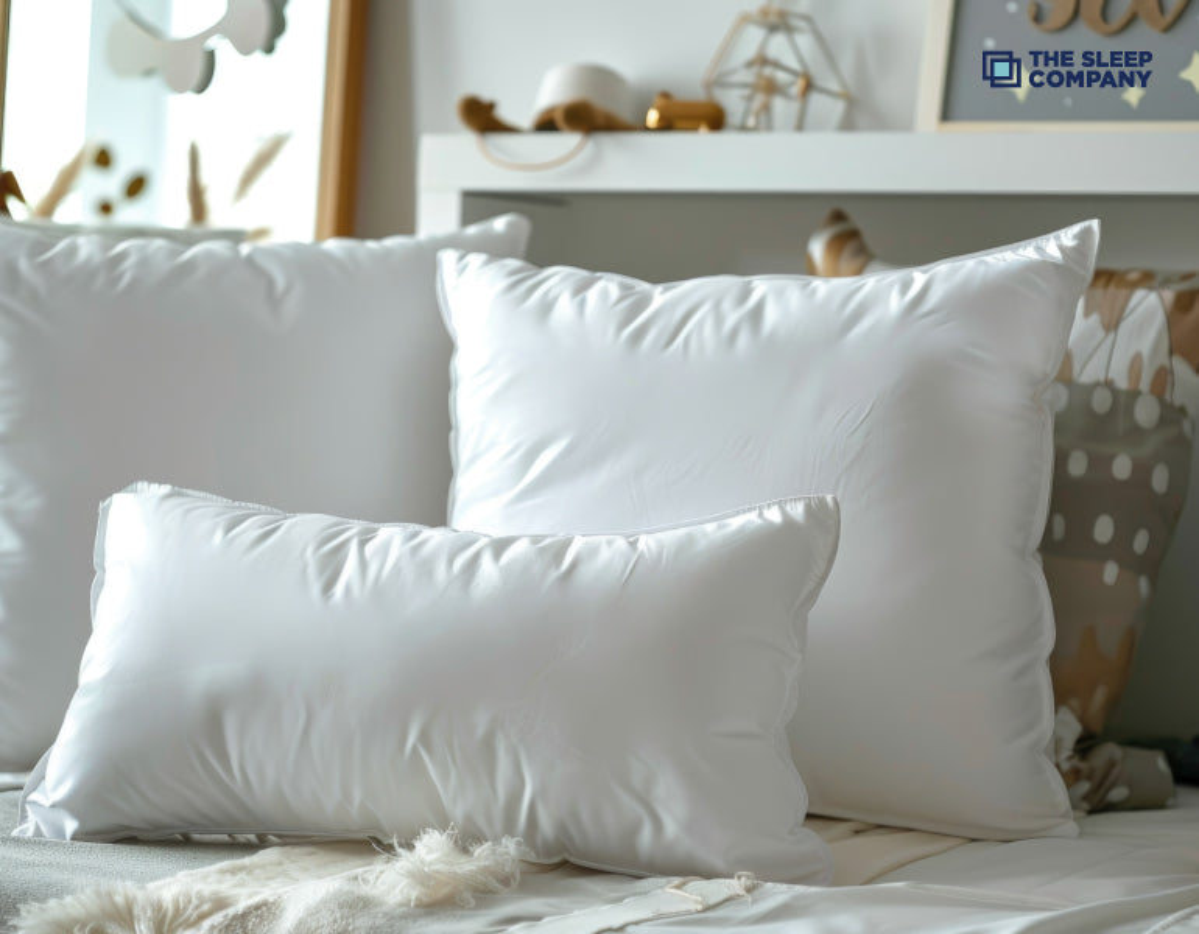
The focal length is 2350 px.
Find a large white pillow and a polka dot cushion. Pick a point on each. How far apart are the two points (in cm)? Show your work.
Large white pillow: at (443, 684), depth ~ 159.6 cm
Polka dot cushion: at (1101, 486), depth ~ 188.2 cm
Gap in the image plane ~ 52.6 cm
Depth gap = 188.2 - 159.6 = 28.6 cm
Straight-line distance = sqrt(gap in the image plane**2 + depth gap**2) = sqrt(52.6**2 + 28.6**2) = 59.9 cm
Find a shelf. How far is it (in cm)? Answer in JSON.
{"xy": [830, 162], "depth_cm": 219.2}
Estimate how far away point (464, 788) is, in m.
1.600
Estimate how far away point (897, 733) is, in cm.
171.2
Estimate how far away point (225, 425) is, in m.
1.889
